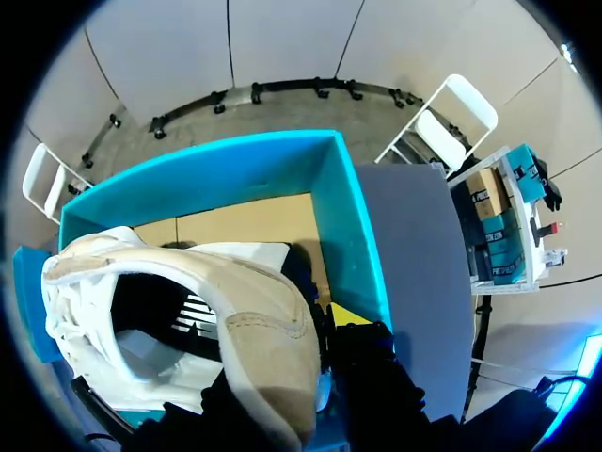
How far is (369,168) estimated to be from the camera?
0.335m

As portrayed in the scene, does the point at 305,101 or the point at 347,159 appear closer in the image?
the point at 347,159

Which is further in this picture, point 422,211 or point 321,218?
point 422,211

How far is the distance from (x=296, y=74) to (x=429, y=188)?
1450 millimetres

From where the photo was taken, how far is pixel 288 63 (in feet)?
3.425

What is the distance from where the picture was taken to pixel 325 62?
3.636 ft

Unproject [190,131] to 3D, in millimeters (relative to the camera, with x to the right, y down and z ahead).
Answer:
(-895, -727, 1098)

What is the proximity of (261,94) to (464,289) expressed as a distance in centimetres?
171.4

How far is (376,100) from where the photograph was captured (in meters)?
1.493

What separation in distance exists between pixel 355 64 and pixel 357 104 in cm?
38.0

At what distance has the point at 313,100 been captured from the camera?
134.1cm

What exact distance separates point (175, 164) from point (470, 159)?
1800 mm

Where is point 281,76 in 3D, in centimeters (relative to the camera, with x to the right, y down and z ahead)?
(-24.6, -118.5, 116.3)

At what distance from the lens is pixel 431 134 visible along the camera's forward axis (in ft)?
2.962

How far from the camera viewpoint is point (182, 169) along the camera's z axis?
152 millimetres

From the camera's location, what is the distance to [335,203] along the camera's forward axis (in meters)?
0.198

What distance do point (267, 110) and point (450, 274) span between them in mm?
1478

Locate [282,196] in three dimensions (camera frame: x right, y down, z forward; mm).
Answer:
(-45, -51, 283)

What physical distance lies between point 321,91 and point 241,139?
1576mm

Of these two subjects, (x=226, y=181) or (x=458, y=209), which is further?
(x=458, y=209)

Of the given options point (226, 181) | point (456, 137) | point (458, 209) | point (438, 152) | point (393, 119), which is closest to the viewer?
point (226, 181)

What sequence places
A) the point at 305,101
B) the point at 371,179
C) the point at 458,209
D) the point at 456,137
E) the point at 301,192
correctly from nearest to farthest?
1. the point at 301,192
2. the point at 371,179
3. the point at 458,209
4. the point at 305,101
5. the point at 456,137

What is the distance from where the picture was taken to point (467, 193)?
978 mm
